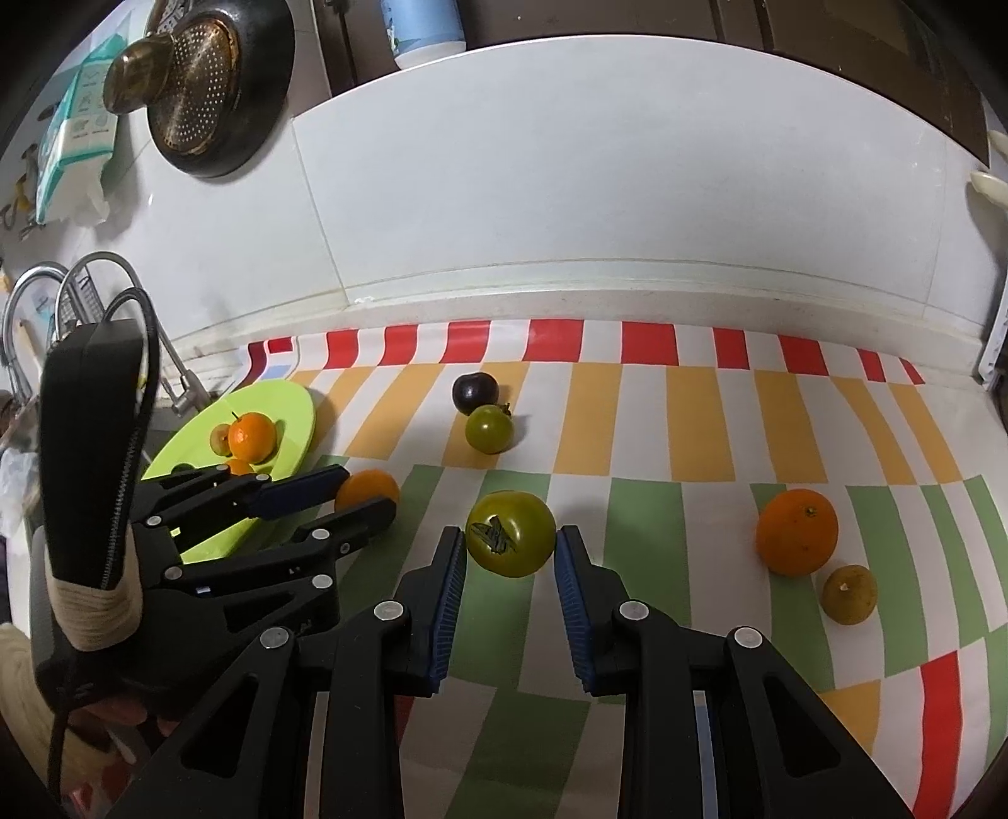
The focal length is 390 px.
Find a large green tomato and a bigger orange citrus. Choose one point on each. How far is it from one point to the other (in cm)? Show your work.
Large green tomato: at (509, 527), depth ~ 11.3 cm
Bigger orange citrus: at (796, 530), depth ~ 12.8 cm
Gap in the image plane ~ 12.2 cm
Depth gap = 12.8 - 11.3 = 1.5 cm
Total distance = sqrt(gap in the image plane**2 + depth gap**2) = sqrt(12.2**2 + 1.5**2) = 12.3 cm
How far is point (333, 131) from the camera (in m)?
0.226
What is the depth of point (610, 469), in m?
0.208
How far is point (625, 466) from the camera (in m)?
0.207
